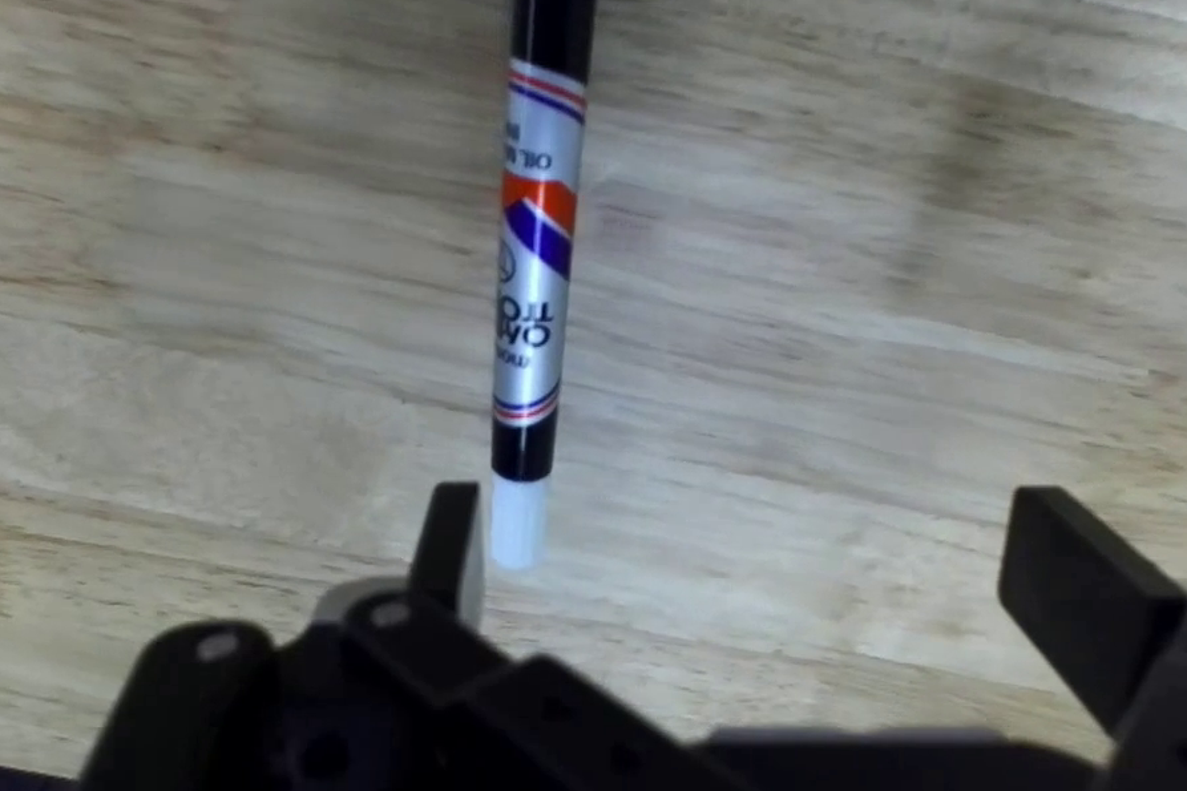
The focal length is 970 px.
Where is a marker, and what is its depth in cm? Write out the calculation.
Location: (528, 348)
Opposite edges: (501, 242), (572, 247)
Apparent size = sqrt((572 - 501)^2 + (247 - 242)^2) = 71 px
True size ≈ 1.5 cm
Distance = focal length * true size / apparent size = 970 * 1.5 / 71 = 20.5 cm
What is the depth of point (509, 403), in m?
0.22
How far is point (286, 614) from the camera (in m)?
0.28
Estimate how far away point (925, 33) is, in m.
0.19
